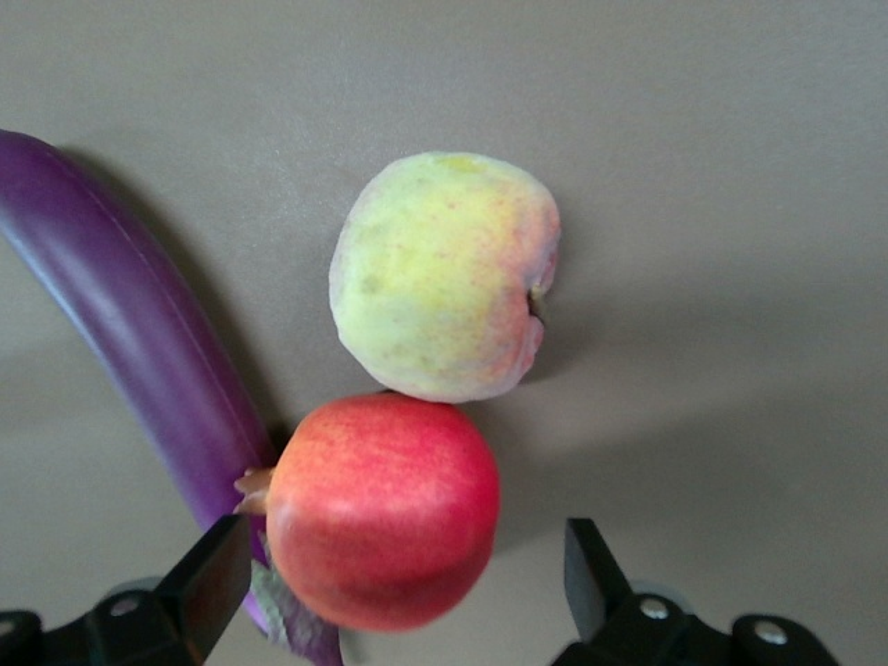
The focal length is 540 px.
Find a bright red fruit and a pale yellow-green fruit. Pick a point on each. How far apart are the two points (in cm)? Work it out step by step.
Bright red fruit: at (383, 498), depth: about 15.0 cm
Pale yellow-green fruit: at (441, 269), depth: about 13.3 cm
Offset across the image: about 6.4 cm
Depth offset = 15.0 - 13.3 = 1.7 cm
Distance = sqrt(offset across the image^2 + depth offset^2) = sqrt(6.4^2 + 1.7^2) = 6.6 cm
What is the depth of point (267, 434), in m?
0.208
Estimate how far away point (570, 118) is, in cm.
19.5
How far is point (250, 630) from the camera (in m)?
0.239
